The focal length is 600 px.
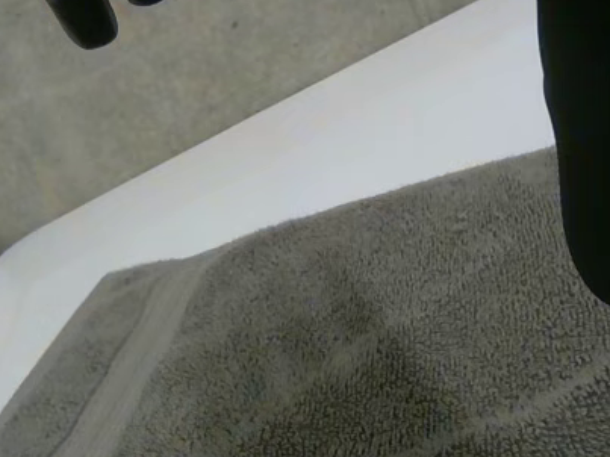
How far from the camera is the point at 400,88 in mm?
549

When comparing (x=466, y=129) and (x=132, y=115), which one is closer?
(x=466, y=129)

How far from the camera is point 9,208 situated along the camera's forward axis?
66.4 cm

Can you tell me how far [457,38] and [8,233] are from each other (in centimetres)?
53.4

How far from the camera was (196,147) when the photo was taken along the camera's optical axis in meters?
0.68

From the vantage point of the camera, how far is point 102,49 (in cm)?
62.1

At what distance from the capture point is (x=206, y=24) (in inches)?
25.03

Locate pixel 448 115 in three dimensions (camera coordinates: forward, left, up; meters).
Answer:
(0.455, -0.112, 0.088)

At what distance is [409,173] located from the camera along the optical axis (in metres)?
0.41

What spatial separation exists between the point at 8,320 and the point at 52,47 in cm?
28.4

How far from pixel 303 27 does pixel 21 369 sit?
447mm

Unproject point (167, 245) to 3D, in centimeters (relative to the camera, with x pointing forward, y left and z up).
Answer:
(48.6, 11.0, -1.3)

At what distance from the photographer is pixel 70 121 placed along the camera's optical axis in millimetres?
643

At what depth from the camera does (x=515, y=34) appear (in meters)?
0.54

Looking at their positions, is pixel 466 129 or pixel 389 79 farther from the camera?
pixel 389 79

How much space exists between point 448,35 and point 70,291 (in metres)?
0.45

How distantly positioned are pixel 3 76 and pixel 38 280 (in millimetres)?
224

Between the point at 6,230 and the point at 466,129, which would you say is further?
the point at 6,230

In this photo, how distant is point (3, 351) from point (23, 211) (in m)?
0.25

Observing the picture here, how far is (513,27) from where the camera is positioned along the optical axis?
551 mm

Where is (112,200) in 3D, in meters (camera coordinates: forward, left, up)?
(0.645, 0.206, 0.031)
